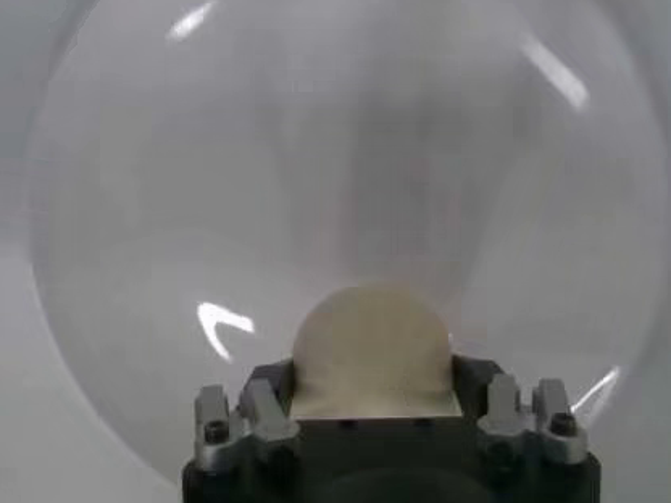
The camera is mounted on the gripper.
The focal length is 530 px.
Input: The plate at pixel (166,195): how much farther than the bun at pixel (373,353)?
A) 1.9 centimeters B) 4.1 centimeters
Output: B)
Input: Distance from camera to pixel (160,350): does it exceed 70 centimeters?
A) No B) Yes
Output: A)
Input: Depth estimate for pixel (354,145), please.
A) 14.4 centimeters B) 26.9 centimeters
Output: B)
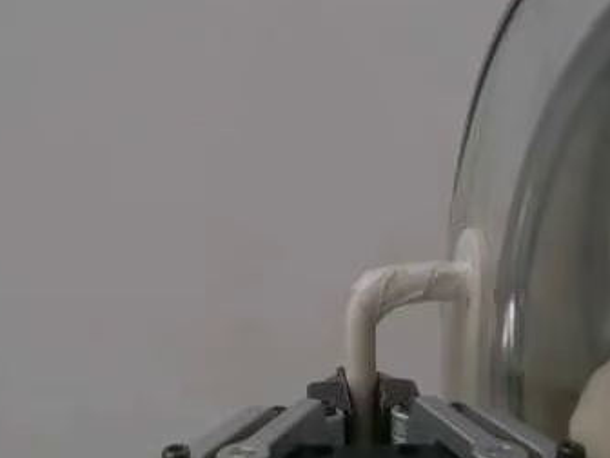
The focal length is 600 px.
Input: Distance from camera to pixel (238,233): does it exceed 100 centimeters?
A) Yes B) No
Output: B)
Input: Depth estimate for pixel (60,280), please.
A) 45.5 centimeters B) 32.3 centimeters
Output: A)
